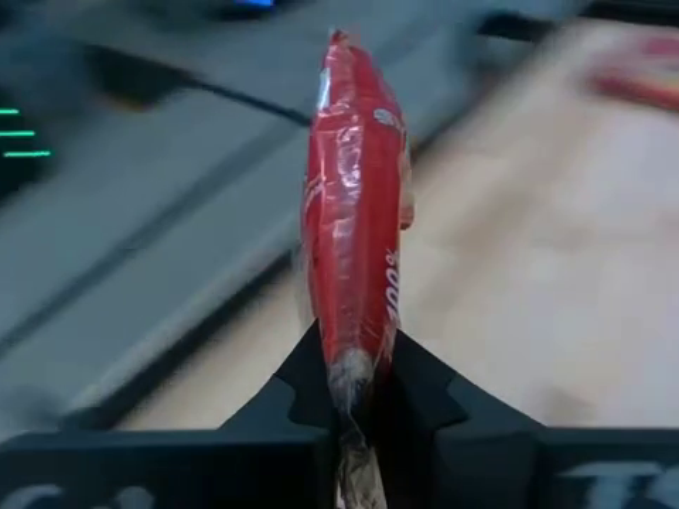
Report the depth value at the spot at pixel (449, 154). Give it in cm. A rough figure will do.
45 centimeters
Is the distance from the camera to the spot at pixel (258, 283) smaller than the distance from the camera to the spot at pixel (181, 201)? Yes or no?
yes
From where the camera is, is the bag at pixel (350, 198) the more distant one compared to the spot at pixel (47, 54)? Yes or no?
no
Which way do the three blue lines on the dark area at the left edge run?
They're green, and run roughly horizontally.
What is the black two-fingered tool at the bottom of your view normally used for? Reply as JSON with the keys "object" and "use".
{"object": "gripper", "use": "grasping and holding things"}
Find the depth of the spot at pixel (112, 133). Give it in cm. A rough figure will do.
236 centimeters
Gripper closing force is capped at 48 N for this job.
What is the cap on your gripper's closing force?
48 N
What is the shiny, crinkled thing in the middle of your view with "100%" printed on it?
It is a red plastic package or wrapper.
